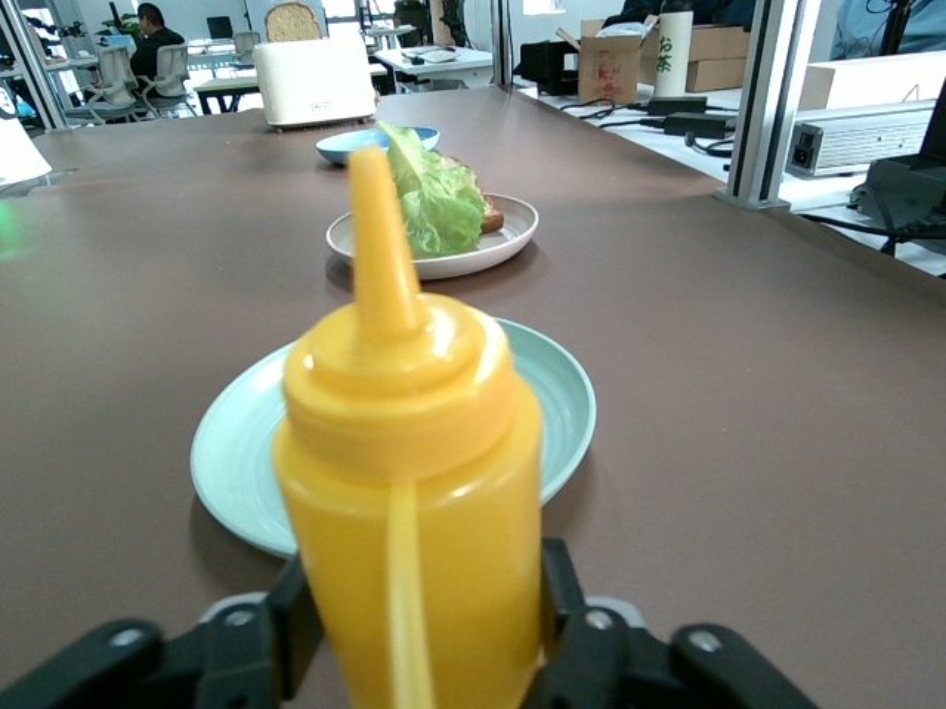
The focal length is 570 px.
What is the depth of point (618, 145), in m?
0.888
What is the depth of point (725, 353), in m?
0.359
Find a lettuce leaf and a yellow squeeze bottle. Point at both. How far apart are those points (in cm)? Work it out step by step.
Lettuce leaf: at (441, 200), depth ~ 52.9 cm
Yellow squeeze bottle: at (408, 443), depth ~ 7.9 cm
Difference across the image ~ 15.9 cm
Depth difference = 52.9 - 7.9 = 45.0 cm
Distance = sqrt(difference across the image**2 + depth difference**2) = sqrt(15.9**2 + 45.0**2) = 47.7 cm
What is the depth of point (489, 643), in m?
0.102
